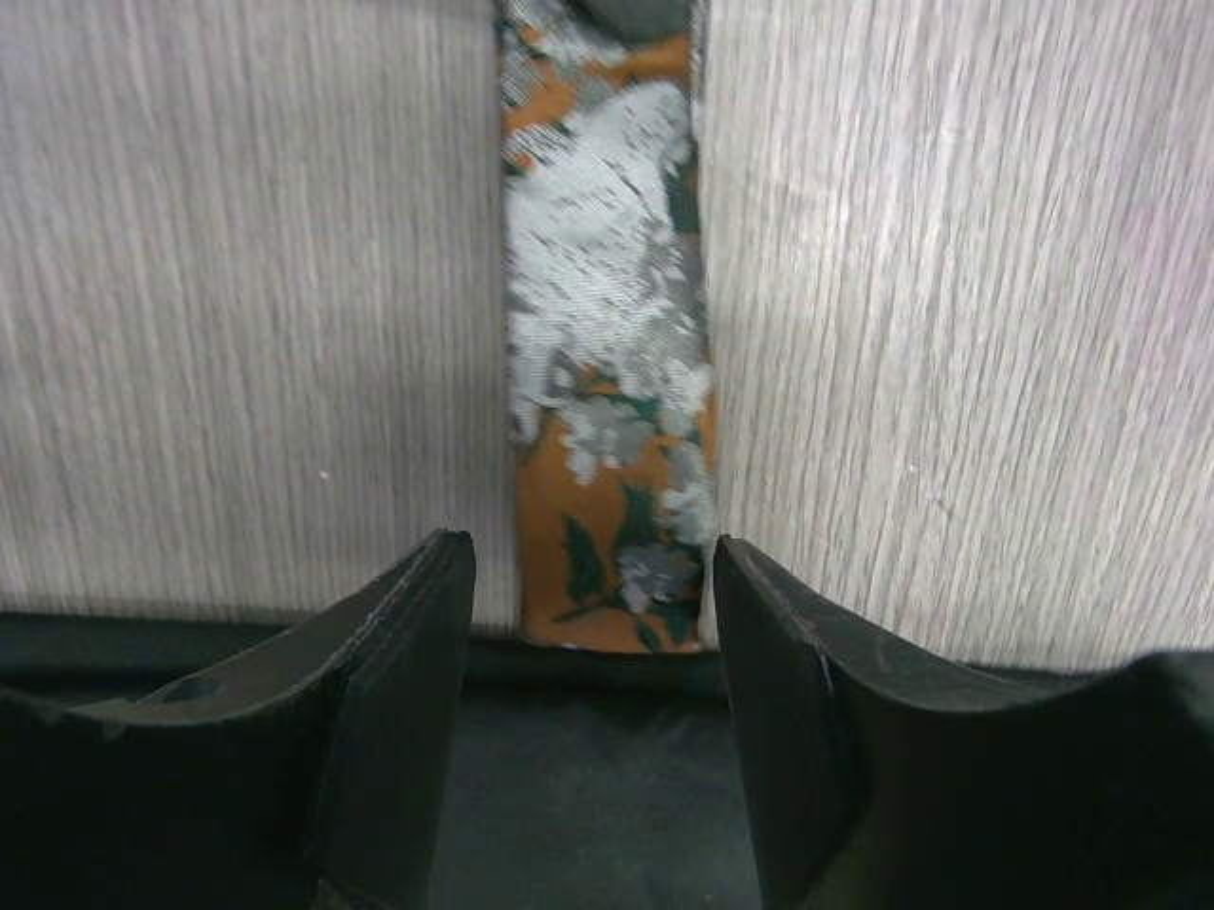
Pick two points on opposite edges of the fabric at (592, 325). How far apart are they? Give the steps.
Actual size ≈ 3.2 cm
Edges: (509, 328), (704, 322)
Size in the image = √((704 - 509)² + (328 - 322)²) = 195 px
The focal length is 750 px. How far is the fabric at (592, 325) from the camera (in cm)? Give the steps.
Depth = focal length × actual size / size in the image = 750 × 3.2 / 195 = 12.3 cm
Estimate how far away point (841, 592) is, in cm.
16.9
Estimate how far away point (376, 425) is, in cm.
15.8
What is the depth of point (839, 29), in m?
0.134
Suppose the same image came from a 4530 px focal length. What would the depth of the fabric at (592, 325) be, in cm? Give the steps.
Depth = focal length × actual size / size in the image = 4530 × 3.2 / 195 = 74.3 cm
